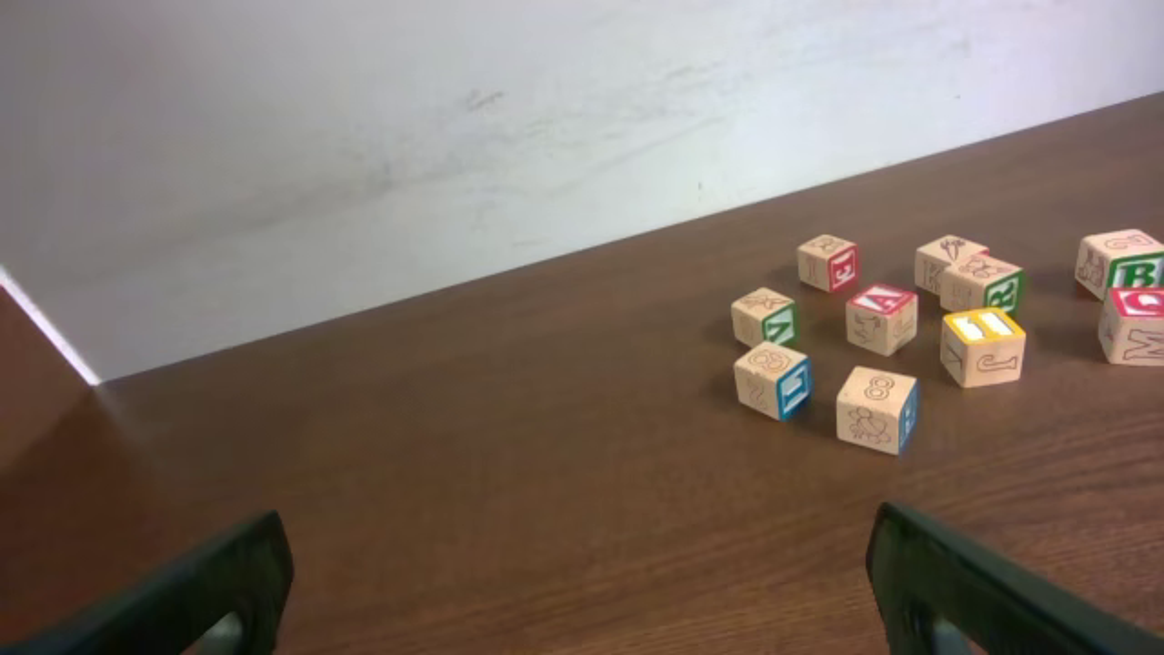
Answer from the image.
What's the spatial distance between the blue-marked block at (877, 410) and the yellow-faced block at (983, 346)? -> roughly 7.7 cm
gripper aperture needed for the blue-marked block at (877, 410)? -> roughly 4.0 cm
